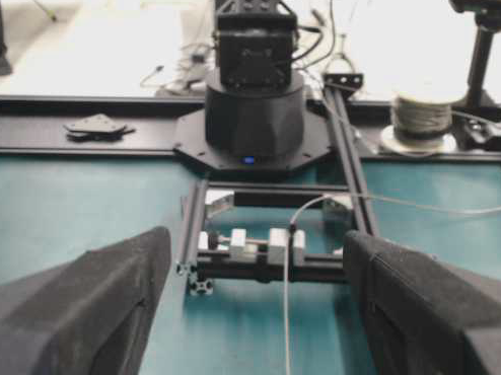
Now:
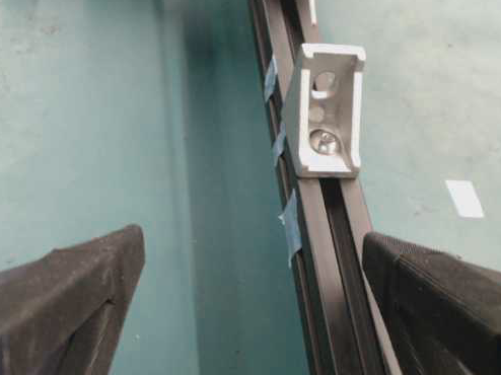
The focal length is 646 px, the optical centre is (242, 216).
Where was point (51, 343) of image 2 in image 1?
on the gripper
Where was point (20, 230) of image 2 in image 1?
out of view
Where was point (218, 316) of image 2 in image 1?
out of view
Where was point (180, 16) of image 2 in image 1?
[341, 352]
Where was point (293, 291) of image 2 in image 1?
out of view
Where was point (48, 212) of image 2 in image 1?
out of view
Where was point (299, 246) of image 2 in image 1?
out of view
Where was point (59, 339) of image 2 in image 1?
on the gripper
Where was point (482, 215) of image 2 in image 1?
out of view
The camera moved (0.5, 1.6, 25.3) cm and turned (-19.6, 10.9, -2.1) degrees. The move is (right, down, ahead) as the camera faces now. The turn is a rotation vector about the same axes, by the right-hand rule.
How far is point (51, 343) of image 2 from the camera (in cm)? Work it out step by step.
Same point in image 1: it moves with the camera, so can't triangulate
Depth by eye ≈ 10.3 cm
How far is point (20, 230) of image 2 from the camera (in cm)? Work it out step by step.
Same point in image 1: out of view, so can't triangulate
Depth by eye ≈ 20.4 cm
